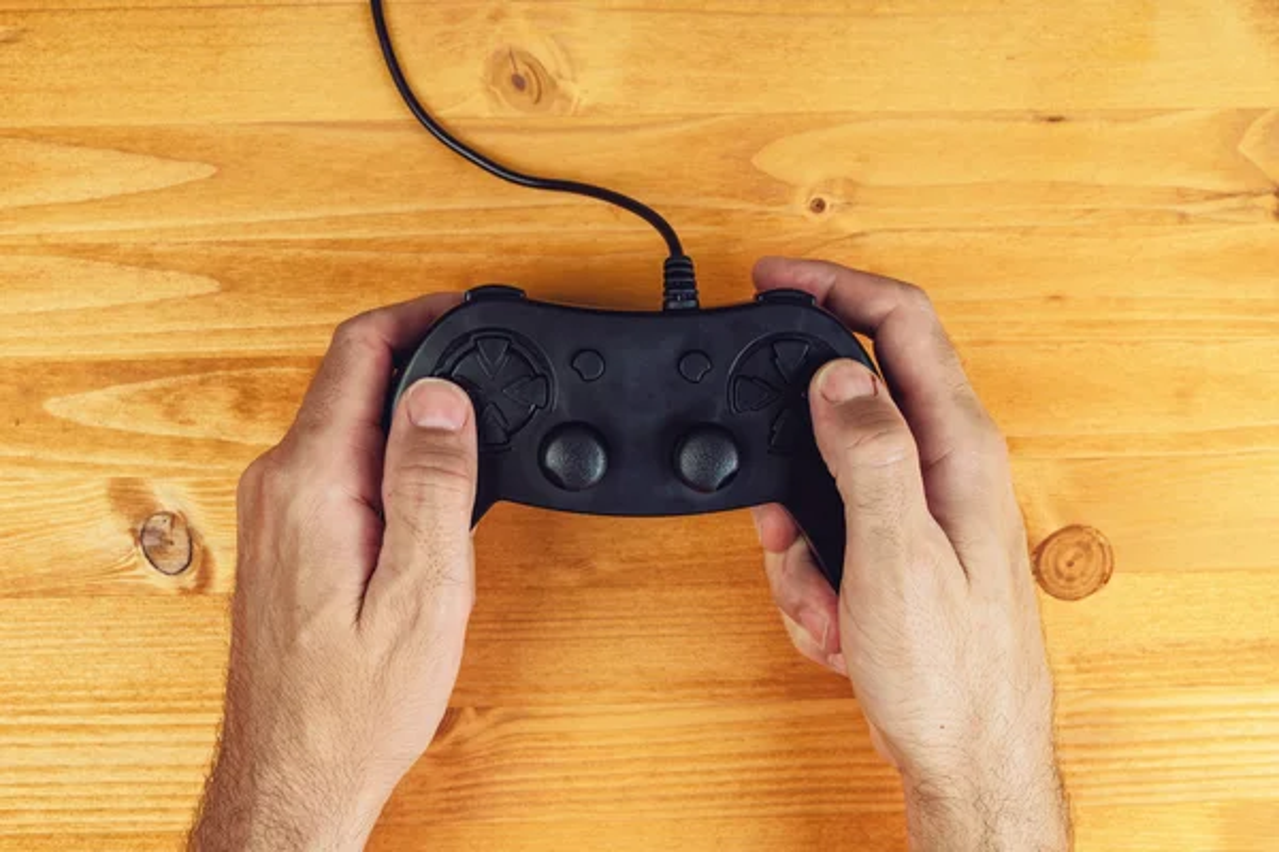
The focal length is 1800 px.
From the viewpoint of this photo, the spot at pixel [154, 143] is 0.60 m away.
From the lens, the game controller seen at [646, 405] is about 0.55 m away.
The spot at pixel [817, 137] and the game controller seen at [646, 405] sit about 0.12 m from each other.
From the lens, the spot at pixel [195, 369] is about 0.61 m away.
